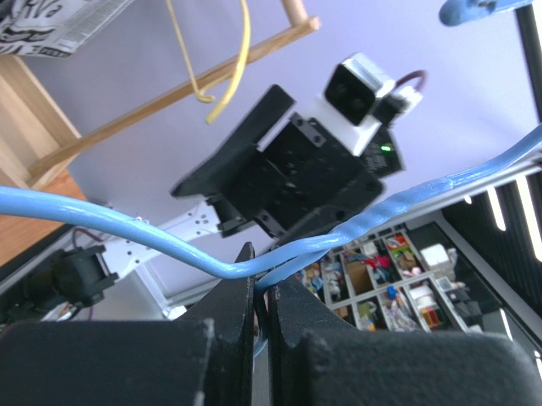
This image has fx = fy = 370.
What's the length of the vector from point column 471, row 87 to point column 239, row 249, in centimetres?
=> Around 60 centimetres.
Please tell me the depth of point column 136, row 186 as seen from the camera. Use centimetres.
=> Somewhere near 84 centimetres.
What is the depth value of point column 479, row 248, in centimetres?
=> Somewhere near 497 centimetres.
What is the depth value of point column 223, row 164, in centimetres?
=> Somewhere near 27 centimetres.
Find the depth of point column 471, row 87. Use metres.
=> Roughly 0.72 metres.
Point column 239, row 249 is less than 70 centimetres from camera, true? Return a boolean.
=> False
